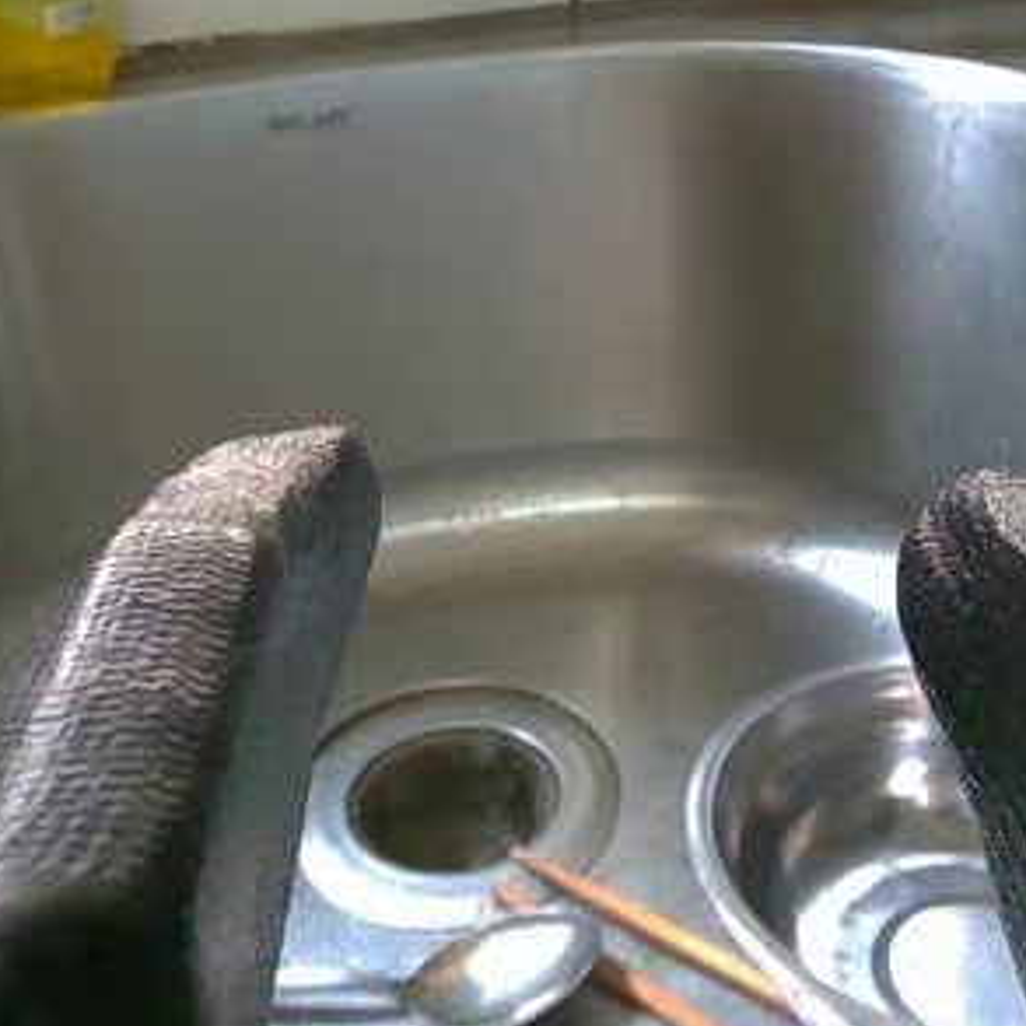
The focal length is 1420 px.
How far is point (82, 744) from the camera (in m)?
0.062
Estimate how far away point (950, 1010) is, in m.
0.358
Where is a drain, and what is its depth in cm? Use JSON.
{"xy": [453, 775], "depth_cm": 47.3}
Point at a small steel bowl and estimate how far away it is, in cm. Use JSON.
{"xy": [835, 842], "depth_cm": 39.5}
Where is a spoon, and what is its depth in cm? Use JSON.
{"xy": [502, 975], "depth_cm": 38.6}
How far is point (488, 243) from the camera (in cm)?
53.2
